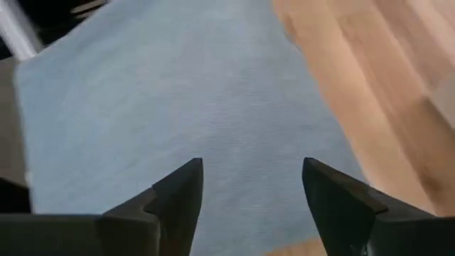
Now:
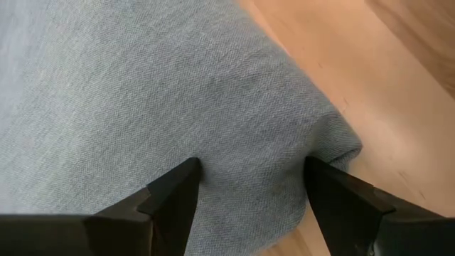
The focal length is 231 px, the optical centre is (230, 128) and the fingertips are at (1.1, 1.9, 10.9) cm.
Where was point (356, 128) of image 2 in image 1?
[362, 169]
